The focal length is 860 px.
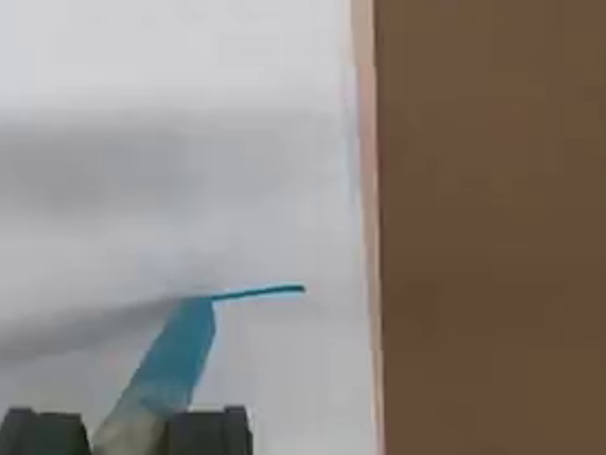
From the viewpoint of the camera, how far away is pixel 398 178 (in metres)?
0.297

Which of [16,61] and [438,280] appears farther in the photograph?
[438,280]

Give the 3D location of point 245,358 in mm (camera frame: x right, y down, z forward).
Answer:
(-20, 45, 296)

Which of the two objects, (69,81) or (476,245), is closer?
(69,81)

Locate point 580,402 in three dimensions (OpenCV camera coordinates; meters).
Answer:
(0.103, 0.065, 0.343)

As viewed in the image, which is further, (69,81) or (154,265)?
(154,265)

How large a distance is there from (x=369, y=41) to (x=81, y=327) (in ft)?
0.434

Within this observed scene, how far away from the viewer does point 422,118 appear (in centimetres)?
29.4

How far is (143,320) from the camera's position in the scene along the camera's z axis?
11.11 inches

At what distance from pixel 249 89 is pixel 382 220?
66 mm

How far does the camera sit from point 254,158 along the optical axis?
0.278 metres

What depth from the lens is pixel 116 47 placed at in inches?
10.07

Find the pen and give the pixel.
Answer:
(143, 407)

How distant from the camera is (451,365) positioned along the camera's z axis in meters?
0.323

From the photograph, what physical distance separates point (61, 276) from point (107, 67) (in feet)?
0.226

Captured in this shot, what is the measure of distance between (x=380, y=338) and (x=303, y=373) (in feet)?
0.099

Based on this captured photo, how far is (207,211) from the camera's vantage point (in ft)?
0.914

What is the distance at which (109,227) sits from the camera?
271mm
